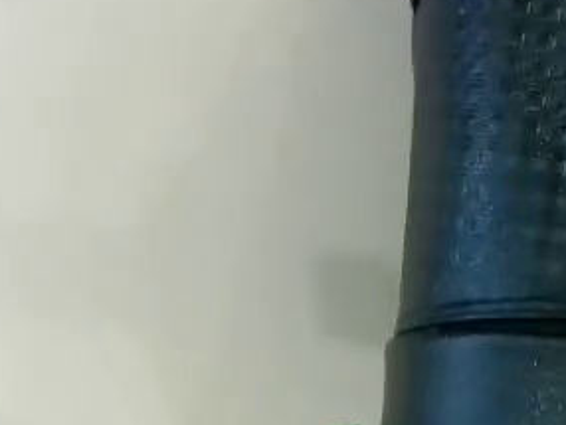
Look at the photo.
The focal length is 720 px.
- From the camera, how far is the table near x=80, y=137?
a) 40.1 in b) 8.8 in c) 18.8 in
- b
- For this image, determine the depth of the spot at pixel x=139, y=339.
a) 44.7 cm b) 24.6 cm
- b
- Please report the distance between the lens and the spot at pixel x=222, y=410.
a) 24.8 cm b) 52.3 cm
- a
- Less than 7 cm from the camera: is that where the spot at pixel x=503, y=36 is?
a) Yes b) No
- b
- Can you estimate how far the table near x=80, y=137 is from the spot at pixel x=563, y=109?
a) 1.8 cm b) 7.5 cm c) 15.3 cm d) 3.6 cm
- c
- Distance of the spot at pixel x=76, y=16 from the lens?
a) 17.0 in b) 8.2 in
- b
